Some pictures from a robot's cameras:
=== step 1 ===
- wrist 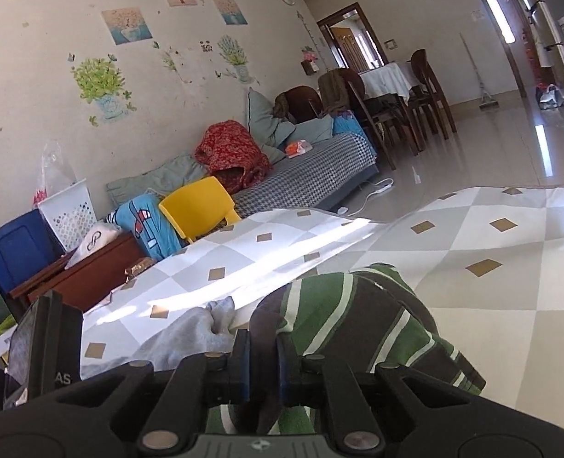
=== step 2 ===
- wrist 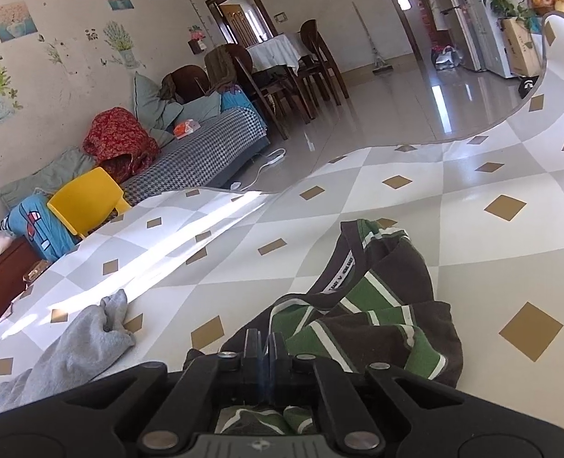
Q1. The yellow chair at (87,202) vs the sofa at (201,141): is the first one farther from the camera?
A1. no

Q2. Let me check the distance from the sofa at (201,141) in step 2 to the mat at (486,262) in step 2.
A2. ~163 centimeters

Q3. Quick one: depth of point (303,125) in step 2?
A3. ~275 centimeters

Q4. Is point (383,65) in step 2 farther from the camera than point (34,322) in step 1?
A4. yes

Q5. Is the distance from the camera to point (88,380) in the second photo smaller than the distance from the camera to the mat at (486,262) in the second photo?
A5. no

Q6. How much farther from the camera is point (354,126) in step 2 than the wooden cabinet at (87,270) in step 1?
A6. 125 centimeters

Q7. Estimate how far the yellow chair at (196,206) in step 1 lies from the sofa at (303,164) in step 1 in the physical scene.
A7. ~77 centimeters

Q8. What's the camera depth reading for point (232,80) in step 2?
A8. ~220 centimeters

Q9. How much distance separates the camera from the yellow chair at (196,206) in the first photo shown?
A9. ~118 centimeters

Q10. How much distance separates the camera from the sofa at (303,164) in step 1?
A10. ~178 centimeters

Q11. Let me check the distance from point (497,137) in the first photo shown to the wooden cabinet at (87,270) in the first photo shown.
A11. ~281 centimeters

